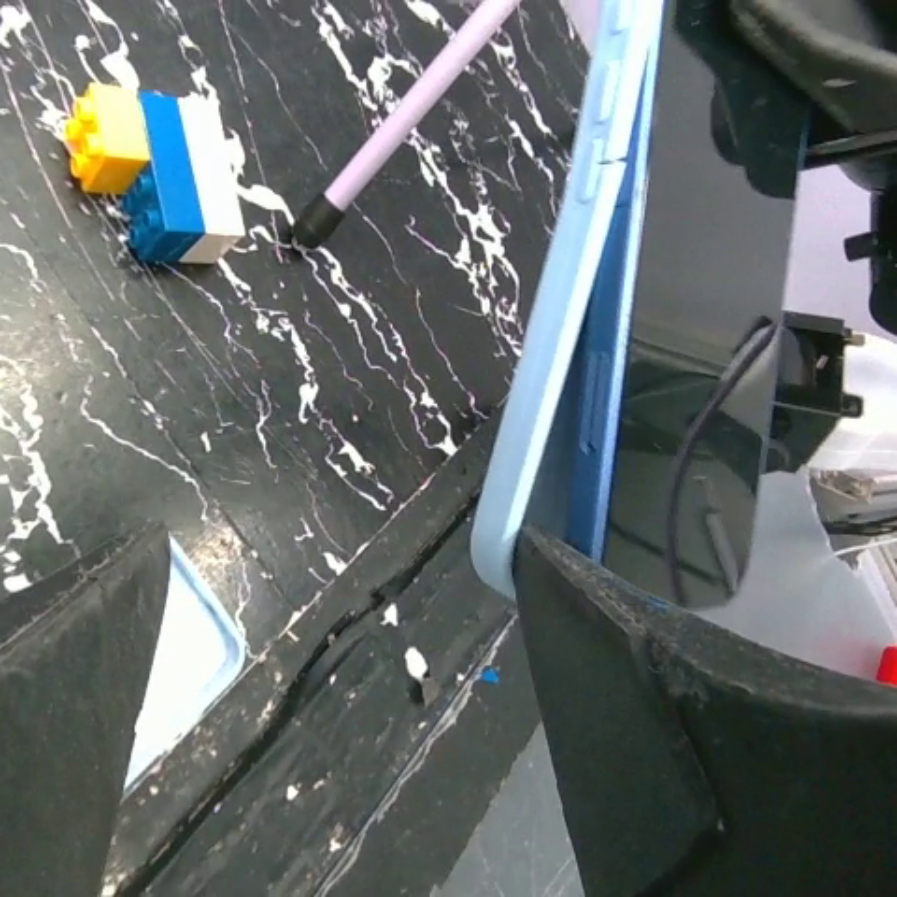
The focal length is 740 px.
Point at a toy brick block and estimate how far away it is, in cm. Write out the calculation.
Location: (107, 129)
Opposite edges: (107, 86), (107, 193)
Size in pixels = 193 - 86 = 107 px
True size ≈ 4.2 cm
Distance = focal length * true size / size in pixels = 740 * 4.2 / 107 = 29.0 cm
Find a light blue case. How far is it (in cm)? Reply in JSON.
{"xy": [576, 275], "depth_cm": 13.8}
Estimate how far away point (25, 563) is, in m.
0.275
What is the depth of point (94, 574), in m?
0.112
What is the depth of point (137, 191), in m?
0.315
